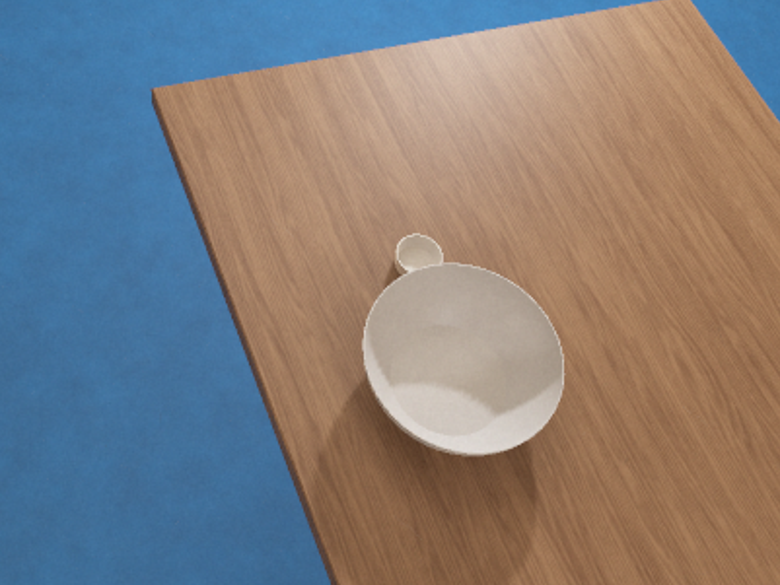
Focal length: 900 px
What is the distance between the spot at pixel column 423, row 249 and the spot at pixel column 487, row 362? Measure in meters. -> 0.154
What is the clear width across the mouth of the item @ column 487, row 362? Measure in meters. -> 0.209
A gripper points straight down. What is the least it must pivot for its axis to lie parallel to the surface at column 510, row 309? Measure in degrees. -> 29
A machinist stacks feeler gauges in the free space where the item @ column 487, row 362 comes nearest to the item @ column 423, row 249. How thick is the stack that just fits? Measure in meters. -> 0.028
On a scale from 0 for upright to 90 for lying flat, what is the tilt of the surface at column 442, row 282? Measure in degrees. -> 27
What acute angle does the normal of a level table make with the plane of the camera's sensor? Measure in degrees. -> 59
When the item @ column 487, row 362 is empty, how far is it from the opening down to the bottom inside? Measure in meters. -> 0.066
